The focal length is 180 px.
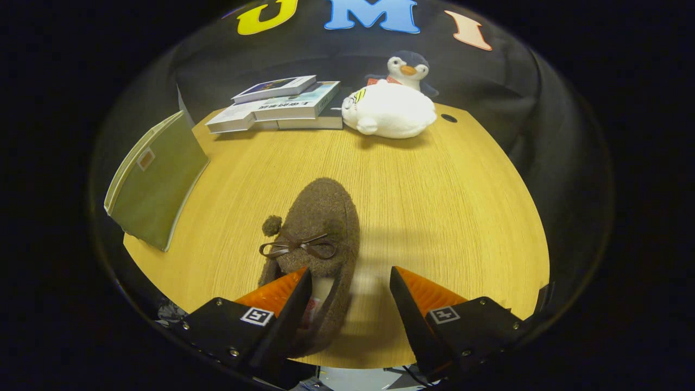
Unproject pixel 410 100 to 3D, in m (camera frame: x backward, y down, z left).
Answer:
(-0.278, -0.225, -0.111)

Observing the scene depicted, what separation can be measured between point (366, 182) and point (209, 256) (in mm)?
297

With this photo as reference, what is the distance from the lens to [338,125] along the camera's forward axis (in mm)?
354

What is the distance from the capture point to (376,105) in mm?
286

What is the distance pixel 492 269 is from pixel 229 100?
113.8 cm

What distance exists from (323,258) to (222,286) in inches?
7.23

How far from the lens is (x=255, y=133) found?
0.367 metres

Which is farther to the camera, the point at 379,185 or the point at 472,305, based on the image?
the point at 379,185

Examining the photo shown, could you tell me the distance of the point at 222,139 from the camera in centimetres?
37.2

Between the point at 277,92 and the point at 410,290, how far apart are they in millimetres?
528

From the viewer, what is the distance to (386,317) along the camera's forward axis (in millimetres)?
167

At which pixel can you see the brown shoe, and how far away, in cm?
(317, 239), 16.8 cm

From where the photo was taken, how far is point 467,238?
222 mm

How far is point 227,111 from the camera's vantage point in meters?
0.350

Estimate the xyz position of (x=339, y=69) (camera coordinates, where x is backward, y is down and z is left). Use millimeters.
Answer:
(-506, -599, 50)

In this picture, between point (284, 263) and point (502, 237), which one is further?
point (502, 237)

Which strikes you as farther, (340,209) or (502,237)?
(502,237)

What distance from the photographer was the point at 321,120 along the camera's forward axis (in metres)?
0.346
